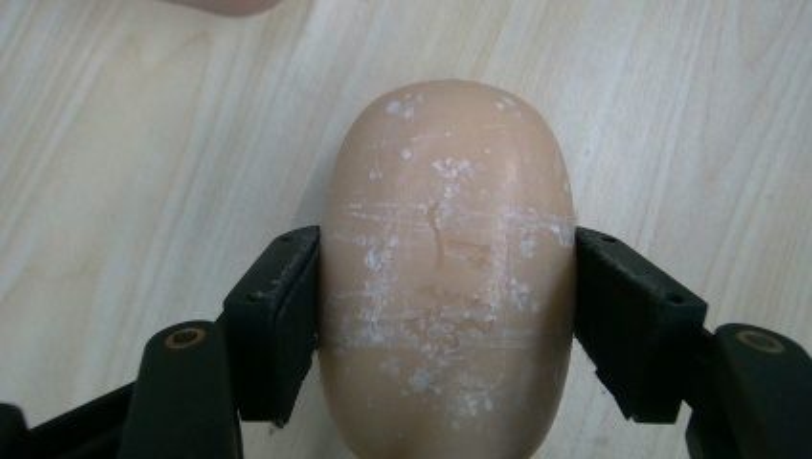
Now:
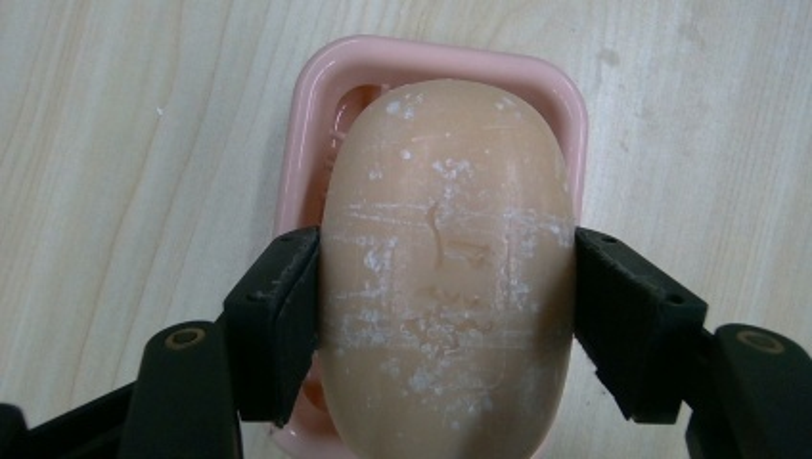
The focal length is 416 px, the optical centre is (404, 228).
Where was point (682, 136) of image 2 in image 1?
out of view
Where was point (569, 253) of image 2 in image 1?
on the gripper
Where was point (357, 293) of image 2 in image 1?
moved
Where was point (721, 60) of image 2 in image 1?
out of view
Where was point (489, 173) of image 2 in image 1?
moved
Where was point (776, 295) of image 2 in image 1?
out of view
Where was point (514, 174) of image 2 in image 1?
moved
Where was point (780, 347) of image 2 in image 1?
on the gripper
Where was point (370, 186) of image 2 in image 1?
moved
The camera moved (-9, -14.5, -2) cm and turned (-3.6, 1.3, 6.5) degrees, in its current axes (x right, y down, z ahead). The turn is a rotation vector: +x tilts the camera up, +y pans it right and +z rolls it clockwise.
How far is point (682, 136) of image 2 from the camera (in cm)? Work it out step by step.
Match in image 1: out of view, so can't triangulate
Estimated depth: about 15.2 cm
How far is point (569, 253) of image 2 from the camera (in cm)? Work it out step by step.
Match in image 1: it moves with the camera, so can't triangulate
Estimated depth: about 8.5 cm
